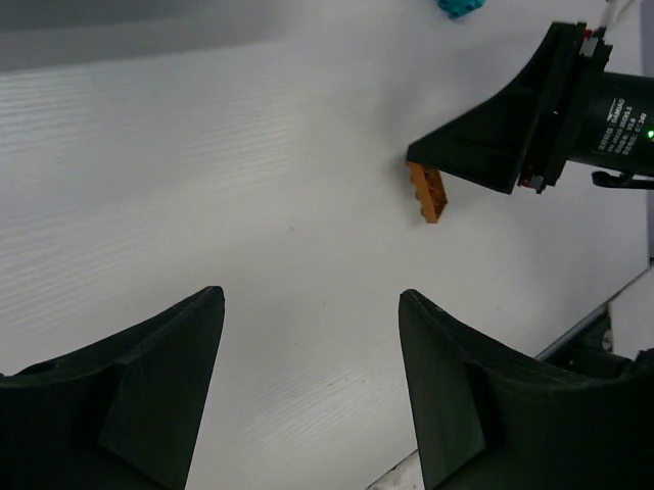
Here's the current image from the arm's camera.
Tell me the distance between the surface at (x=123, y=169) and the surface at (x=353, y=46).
About 20.1 centimetres.

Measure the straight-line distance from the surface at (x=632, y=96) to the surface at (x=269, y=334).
Roughly 28.1 centimetres in a straight line.

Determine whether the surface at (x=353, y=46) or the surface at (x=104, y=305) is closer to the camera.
The surface at (x=104, y=305) is closer.

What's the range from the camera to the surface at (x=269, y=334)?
Looks like 30.8 centimetres.

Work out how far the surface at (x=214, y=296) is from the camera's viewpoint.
Somewhere near 13.8 centimetres.

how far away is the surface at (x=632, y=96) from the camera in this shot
Depth: 23.0 centimetres.

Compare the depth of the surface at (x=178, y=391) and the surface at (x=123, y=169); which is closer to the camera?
The surface at (x=178, y=391) is closer.

